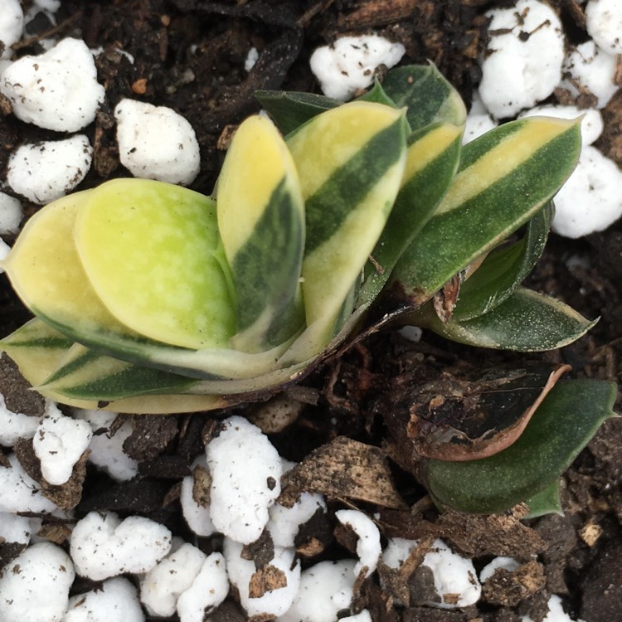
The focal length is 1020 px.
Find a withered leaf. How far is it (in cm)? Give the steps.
Pixel: (467, 411)
Edges: (391, 433), (568, 368)
Size in pixels = sqrt((568 - 391)^2 + (433 - 368)^2) = 189 px
True size: about 1.4 cm
Distance from the camera = focal length * true size / size in pixels = 1020 * 1.4 / 189 = 7.6 cm
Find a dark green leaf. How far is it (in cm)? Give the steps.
Pixel: (488, 200)
Edges: (396, 294), (566, 120)
Size in pixels = sqrt((566 - 396)^2 + (294 - 120)^2) = 243 px
True size: about 1.6 cm
Distance from the camera = focal length * true size / size in pixels = 1020 * 1.6 / 243 = 6.7 cm
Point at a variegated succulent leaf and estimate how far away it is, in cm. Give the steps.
Pixel: (345, 201)
Edges: (315, 353), (362, 102)
Size in pixels = sqrt((362 - 315)^2 + (353 - 102)^2) = 255 px
True size: about 1.5 cm
Distance from the camera = focal length * true size / size in pixels = 1020 * 1.5 / 255 = 6.0 cm
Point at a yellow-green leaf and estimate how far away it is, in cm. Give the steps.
Pixel: (157, 260)
Edges: (100, 186), (221, 347)
Size in pixels = sqrt((221 - 100)^2 + (347 - 186)^2) = 201 px
True size: about 1.3 cm
Distance from the camera = focal length * true size / size in pixels = 1020 * 1.3 / 201 = 6.6 cm
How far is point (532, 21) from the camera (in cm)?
8.6
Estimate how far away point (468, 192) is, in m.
0.070
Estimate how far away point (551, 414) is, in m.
0.073
